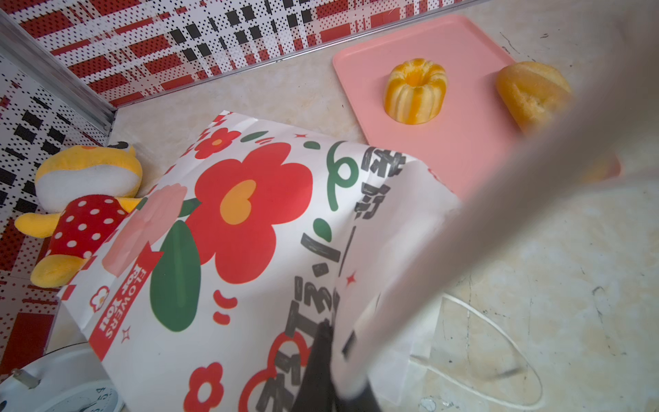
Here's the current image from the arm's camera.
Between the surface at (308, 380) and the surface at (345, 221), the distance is 3 inches.
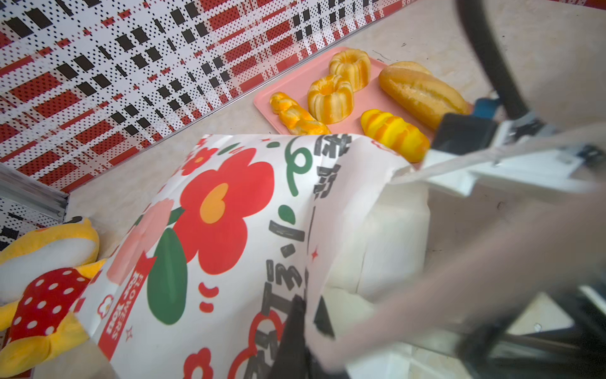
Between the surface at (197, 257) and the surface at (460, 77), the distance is 20 inches.
